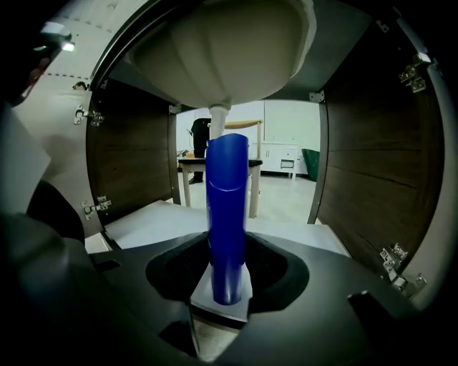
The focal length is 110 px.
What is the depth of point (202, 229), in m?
0.291
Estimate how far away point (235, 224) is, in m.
0.082
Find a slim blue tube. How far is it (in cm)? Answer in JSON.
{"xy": [226, 164], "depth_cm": 7.9}
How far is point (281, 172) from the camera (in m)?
2.412
